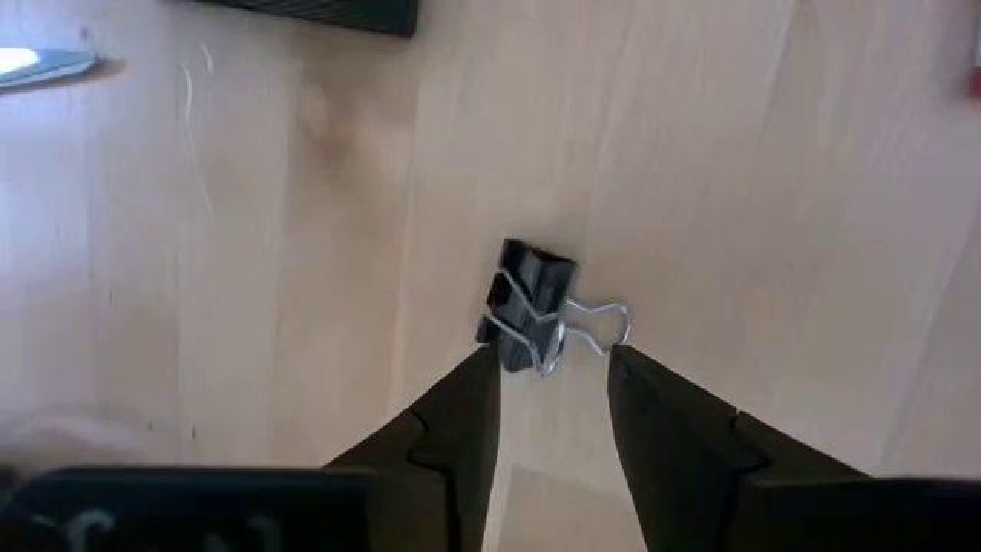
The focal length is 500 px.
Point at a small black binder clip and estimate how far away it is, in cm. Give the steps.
Pixel: (523, 324)
Opposite edges: (539, 371), (575, 263)
Size in the image = √((575 - 539)² + (371 - 263)²) = 114 px
True size ≈ 3.4 cm
Depth = focal length × true size / size in the image = 500 × 3.4 / 114 = 14.9 cm
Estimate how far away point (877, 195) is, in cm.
11.8
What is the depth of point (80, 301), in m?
0.20
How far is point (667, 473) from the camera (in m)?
0.07
